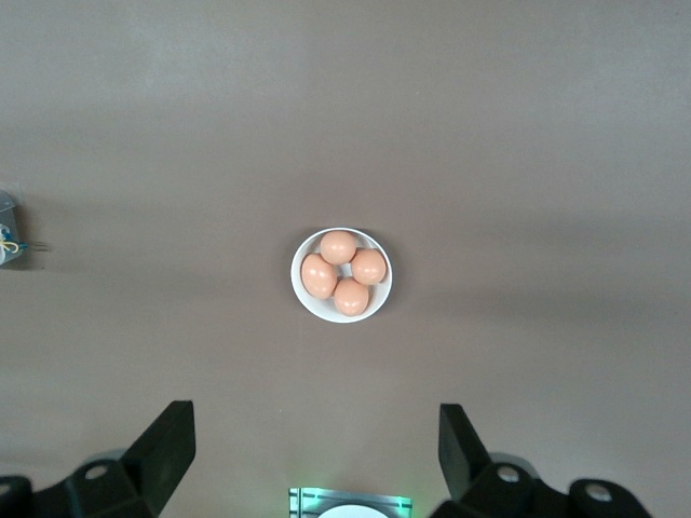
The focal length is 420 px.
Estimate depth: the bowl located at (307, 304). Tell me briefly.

The bowl located at (307, 304) appears at a camera distance of 20.0 in.

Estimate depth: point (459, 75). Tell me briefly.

Point (459, 75) appears at a camera distance of 17.8 in.

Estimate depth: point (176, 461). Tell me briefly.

Point (176, 461) appears at a camera distance of 5.3 in.

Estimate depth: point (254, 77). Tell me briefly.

Point (254, 77) appears at a camera distance of 18.6 in.

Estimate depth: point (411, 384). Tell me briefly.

Point (411, 384) appears at a camera distance of 23.0 in.

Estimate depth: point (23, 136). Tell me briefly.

Point (23, 136) appears at a camera distance of 20.3 in.

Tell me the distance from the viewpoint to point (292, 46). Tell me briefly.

The camera sees point (292, 46) at a depth of 18.0 in.

